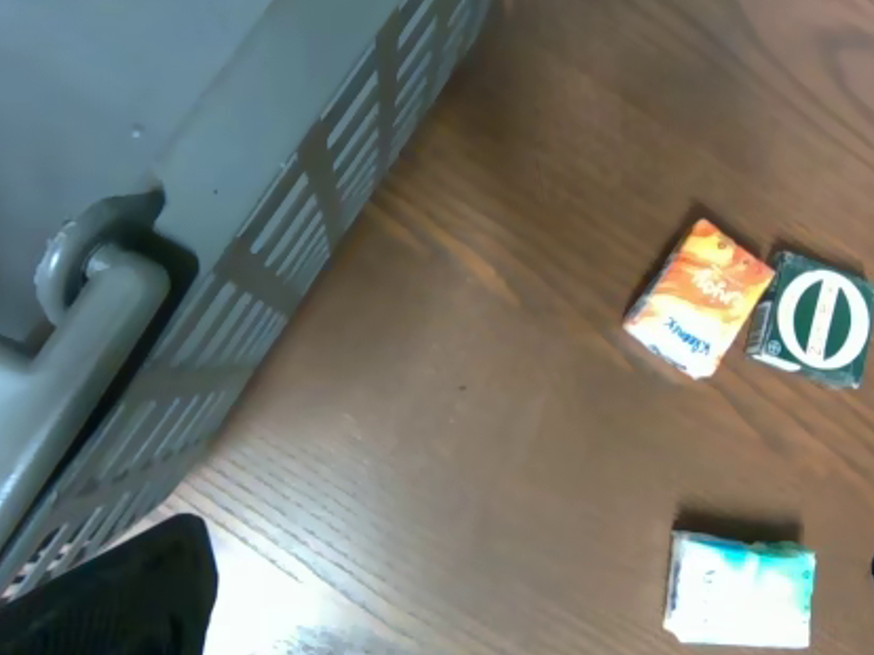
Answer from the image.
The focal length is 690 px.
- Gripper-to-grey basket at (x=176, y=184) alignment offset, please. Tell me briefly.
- 8.9 cm left and 2.7 cm up should do it.
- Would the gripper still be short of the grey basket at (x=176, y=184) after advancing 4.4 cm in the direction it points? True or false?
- True
